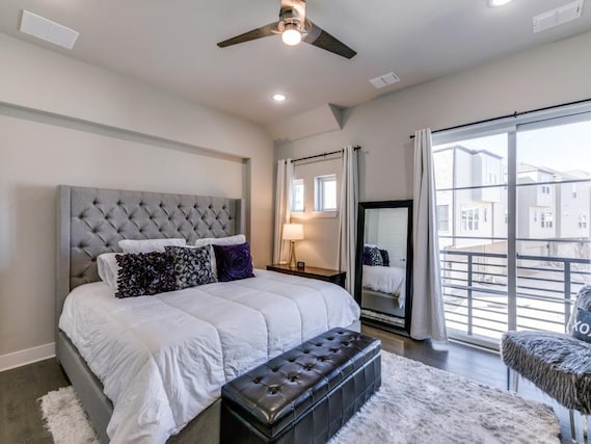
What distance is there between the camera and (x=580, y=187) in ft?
8.16

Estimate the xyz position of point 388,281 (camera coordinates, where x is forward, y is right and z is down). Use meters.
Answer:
(3.57, 1.17, 0.73)

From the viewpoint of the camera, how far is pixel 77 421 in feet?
6.49

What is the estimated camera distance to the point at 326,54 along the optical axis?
277cm

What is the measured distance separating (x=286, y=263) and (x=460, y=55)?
11.0 ft

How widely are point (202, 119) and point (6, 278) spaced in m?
2.61

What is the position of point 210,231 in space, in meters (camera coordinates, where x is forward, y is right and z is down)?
(4.04, -1.15, 0.13)

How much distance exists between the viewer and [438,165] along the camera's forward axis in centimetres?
335

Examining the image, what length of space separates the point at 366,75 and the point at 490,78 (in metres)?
1.24

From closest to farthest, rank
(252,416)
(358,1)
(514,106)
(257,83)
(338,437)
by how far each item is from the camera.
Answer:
(252,416), (338,437), (358,1), (514,106), (257,83)

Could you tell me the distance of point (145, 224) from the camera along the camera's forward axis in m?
3.43

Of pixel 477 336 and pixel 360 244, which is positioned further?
pixel 360 244

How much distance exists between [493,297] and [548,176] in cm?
130

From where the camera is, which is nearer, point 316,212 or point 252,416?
point 252,416

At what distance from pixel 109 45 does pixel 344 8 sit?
6.96ft

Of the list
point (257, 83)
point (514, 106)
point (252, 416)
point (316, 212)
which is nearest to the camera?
point (252, 416)

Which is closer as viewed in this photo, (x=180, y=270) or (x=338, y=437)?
(x=338, y=437)

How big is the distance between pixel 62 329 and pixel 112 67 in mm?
2571

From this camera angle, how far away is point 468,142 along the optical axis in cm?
314

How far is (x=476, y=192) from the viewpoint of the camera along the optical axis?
3.08 m

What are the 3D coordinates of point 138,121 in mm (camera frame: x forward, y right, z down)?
(3382, -1767, -1140)

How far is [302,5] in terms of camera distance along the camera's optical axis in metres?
1.88

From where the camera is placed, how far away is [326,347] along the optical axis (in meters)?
2.04
